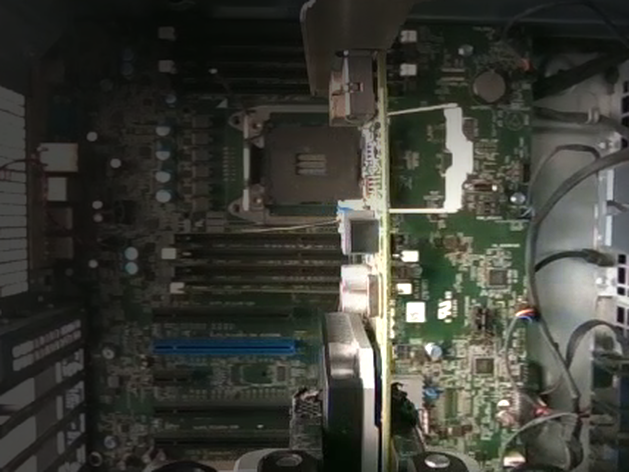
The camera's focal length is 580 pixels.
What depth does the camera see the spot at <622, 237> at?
Approximately 29.5 centimetres.
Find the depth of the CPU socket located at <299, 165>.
Approximately 36.9 centimetres.
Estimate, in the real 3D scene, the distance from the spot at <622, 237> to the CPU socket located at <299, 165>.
Approximately 19.0 centimetres.
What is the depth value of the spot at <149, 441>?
Approximately 37.6 centimetres.
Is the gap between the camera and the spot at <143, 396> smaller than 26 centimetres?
No.
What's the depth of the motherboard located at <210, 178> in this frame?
Approximately 37.0 centimetres.
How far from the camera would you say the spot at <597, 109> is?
Approximately 38.6 centimetres.
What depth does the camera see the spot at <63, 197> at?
Approximately 34.3 centimetres.
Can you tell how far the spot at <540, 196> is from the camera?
Approximately 37.8 centimetres.
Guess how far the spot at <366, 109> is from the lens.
Approximately 14.0 centimetres.
